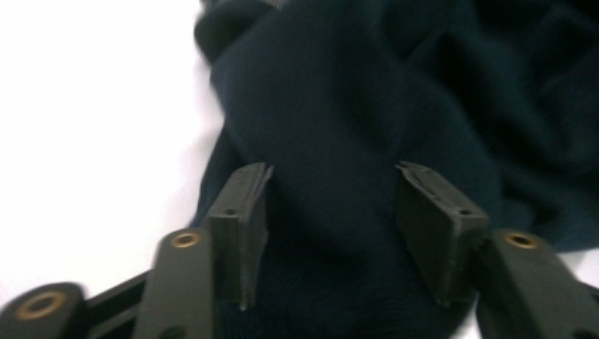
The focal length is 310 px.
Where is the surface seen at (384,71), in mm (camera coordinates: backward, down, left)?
(-126, -40, -35)

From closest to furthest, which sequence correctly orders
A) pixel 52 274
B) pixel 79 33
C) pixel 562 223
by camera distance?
pixel 52 274, pixel 562 223, pixel 79 33

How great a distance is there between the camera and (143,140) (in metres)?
0.164

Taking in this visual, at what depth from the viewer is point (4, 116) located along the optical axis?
15.4 cm

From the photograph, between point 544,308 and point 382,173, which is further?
point 382,173

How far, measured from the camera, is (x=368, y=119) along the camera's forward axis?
0.120 meters

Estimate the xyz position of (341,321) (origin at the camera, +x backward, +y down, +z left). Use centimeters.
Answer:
(-9.1, 4.5, -1.2)

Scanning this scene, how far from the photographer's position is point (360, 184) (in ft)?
0.356

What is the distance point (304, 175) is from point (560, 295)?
2.81 inches

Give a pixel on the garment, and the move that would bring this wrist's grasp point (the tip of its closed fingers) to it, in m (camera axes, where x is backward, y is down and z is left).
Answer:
[339,106], offset (-0.006, -0.032, -0.006)

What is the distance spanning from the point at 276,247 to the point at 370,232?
0.032m

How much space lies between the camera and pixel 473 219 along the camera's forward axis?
74 millimetres

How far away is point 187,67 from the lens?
20.4cm

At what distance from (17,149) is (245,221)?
14.3cm

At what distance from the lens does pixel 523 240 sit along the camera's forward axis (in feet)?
0.232

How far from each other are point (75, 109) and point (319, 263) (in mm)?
158

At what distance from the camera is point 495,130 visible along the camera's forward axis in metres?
0.162

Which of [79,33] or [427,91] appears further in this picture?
[79,33]
